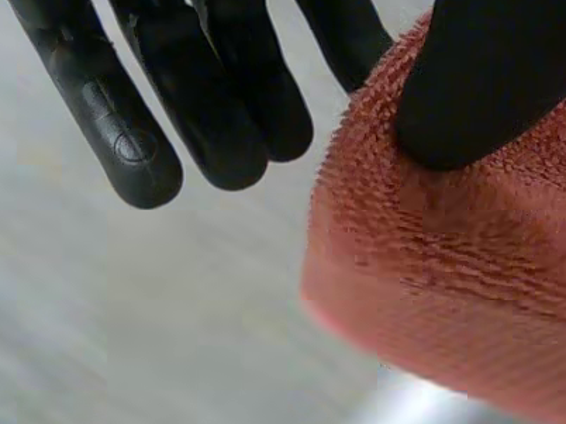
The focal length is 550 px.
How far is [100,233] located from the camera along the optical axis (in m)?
0.554

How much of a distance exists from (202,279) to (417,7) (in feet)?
1.183

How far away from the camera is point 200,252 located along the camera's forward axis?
1.853ft

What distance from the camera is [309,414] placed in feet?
1.928

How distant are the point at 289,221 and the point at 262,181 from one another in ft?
0.165

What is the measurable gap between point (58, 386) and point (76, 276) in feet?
0.369

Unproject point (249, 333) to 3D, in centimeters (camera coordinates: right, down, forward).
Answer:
(-3.4, 12.4, 57.5)

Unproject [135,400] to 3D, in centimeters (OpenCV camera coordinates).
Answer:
(-14.9, 19.2, 56.9)

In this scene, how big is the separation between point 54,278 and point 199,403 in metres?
0.194

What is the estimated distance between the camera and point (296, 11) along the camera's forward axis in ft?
1.831

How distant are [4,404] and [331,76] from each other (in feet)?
1.529

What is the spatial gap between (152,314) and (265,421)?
0.533 ft

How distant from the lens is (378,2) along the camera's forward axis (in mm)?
565

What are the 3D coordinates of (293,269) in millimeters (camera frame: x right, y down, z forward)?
(11, 59, 577)

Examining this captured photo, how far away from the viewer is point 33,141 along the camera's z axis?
541mm

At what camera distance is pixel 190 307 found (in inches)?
22.34

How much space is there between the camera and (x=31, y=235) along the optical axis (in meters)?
0.548

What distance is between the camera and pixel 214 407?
1.894 ft
